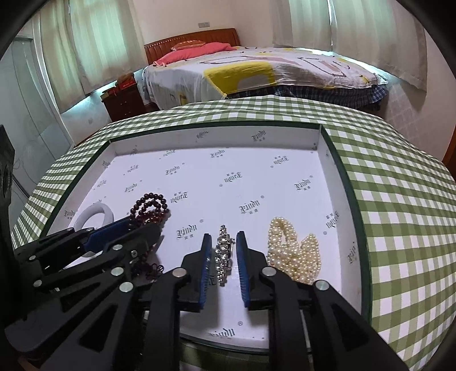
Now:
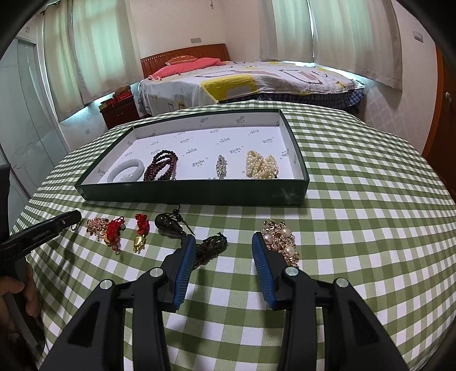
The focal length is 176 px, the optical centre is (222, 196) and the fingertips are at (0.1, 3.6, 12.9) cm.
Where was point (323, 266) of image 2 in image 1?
out of view
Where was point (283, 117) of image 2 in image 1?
[326, 137]
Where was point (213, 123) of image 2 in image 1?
[215, 140]
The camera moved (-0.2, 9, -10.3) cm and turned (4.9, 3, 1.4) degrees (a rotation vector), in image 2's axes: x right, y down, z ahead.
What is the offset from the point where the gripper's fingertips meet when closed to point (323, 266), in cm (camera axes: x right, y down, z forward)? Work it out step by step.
Same point in image 1: out of view, so can't triangulate
Estimated depth ≈ 12.0 cm
Right of the camera ≈ 8.4 cm
Down from the camera ≈ 5.9 cm
Offset = (right, down, depth) − fingertips = (8.4, 5.9, 12.0) − (0.1, 3.6, 12.9) = (8.3, 2.3, -0.9) cm
Between the fingers? no
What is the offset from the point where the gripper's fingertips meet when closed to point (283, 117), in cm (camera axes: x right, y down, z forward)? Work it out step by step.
Same point in image 1: (326, 137)
Lens distortion: too large to triangulate
Estimated depth ≈ 26.4 cm
Right of the camera ≈ 10.3 cm
Down from the camera ≈ -13.4 cm
Offset = (right, down, depth) − fingertips = (10.3, -13.4, 26.4) − (0.1, 3.6, 12.9) = (10.2, -17.0, 13.5) cm
Between the fingers? no
